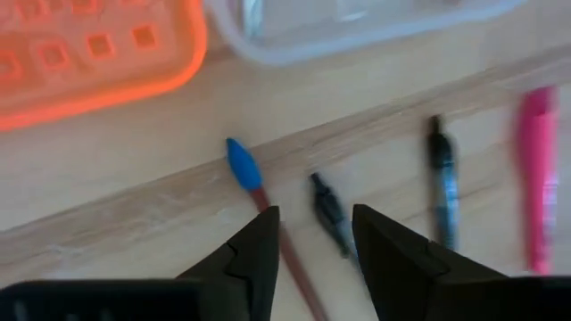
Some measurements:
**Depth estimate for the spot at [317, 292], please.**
18.3 centimetres

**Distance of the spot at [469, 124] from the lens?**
17.7 centimetres

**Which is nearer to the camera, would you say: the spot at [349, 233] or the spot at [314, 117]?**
the spot at [314, 117]

